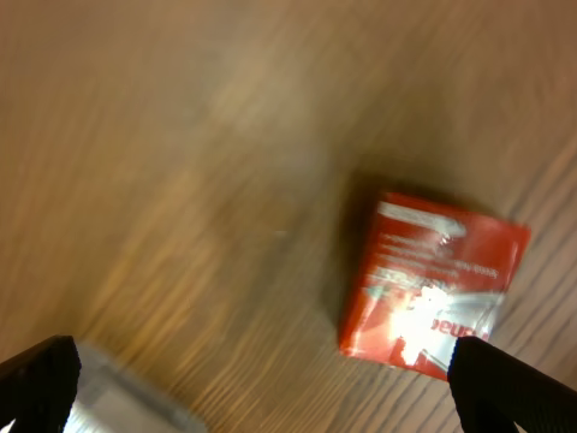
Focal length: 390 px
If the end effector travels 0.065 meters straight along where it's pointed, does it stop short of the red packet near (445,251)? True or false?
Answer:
true
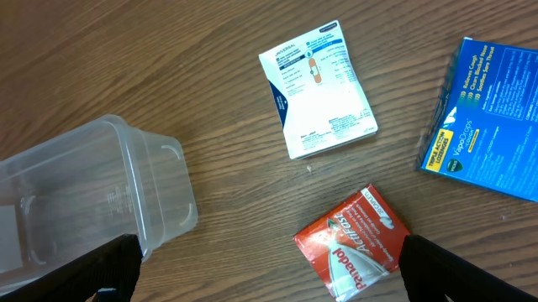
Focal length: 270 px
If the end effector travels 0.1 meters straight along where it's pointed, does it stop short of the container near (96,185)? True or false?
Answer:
true
